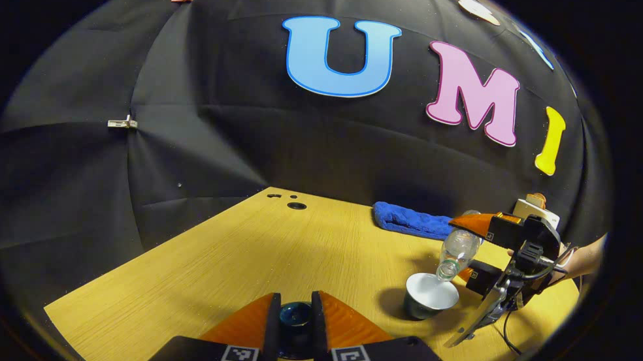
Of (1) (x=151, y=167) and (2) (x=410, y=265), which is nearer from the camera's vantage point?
(2) (x=410, y=265)

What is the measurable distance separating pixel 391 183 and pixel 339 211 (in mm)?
194

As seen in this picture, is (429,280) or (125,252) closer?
(429,280)

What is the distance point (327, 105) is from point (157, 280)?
23.56 inches

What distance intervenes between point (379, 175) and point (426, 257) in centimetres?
31.9

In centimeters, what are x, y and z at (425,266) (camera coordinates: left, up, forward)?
(-22.2, -19.1, 35.9)

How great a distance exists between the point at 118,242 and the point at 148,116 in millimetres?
472

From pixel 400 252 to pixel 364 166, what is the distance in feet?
1.031

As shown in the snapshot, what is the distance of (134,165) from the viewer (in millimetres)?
453

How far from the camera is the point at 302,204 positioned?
0.637 m

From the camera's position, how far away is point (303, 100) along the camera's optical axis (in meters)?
0.570

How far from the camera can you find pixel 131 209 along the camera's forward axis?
0.445 metres

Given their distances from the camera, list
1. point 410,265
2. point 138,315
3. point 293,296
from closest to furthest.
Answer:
1. point 138,315
2. point 293,296
3. point 410,265

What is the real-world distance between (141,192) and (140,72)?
453 millimetres

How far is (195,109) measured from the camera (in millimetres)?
585

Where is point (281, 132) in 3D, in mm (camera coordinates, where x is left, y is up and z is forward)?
(118, 172, 626)

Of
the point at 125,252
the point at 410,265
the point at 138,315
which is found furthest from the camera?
the point at 125,252

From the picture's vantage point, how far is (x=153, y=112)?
1.530 ft

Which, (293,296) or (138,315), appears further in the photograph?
(293,296)

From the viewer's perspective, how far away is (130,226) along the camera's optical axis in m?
0.440

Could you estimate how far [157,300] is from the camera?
15.3 centimetres

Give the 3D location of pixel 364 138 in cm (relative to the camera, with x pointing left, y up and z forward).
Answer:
(-12.8, 14.1, 59.1)

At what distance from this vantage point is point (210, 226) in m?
0.383
